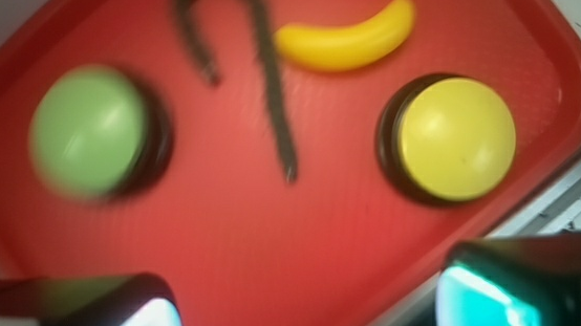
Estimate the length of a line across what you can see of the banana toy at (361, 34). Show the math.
Physical size ~ 9.2 cm
Edge pixels: (283, 57), (414, 20)
Size in the image = sqrt((414 - 283)**2 + (57 - 20)**2) = 136 px
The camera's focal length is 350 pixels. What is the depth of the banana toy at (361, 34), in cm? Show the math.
Distance from the camera = focal length * physical size / size in the image = 350 * 9.2 / 136 = 23.7 cm
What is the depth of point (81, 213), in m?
0.24
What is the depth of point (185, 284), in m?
0.24
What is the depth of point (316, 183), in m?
0.24
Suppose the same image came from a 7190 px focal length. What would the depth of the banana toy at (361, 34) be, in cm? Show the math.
Distance from the camera = focal length * physical size / size in the image = 7190 * 9.2 / 136 = 486.4 cm
